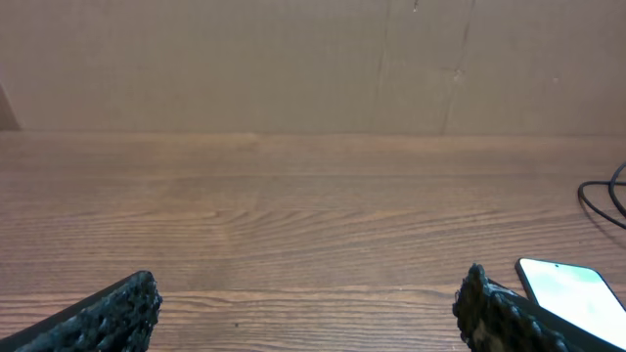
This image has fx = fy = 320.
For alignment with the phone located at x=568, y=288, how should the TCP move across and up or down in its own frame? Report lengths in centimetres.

right: 24.5, down: 15.7

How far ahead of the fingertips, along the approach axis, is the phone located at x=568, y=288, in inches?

6.0

